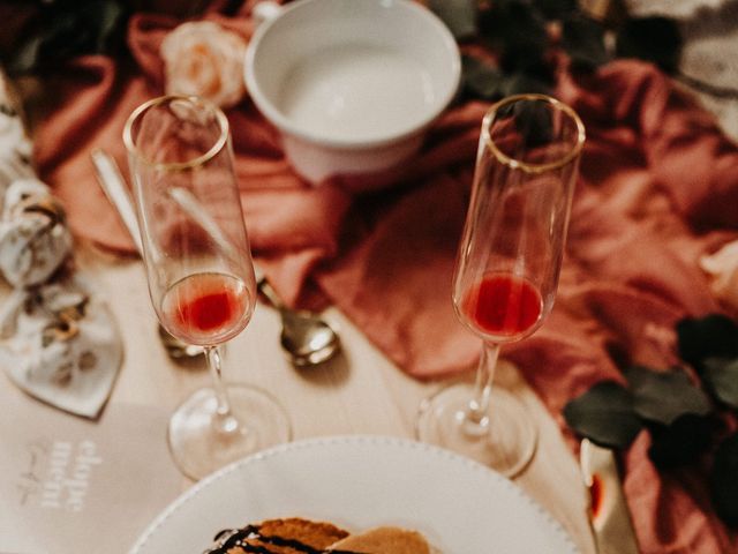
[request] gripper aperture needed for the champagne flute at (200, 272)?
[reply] Around 56 mm, I'd say.
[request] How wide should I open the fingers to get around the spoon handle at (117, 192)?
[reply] roughly 14 mm
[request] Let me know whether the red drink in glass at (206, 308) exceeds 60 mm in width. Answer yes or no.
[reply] no
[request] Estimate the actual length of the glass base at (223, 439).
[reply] It comes to about 72 mm.
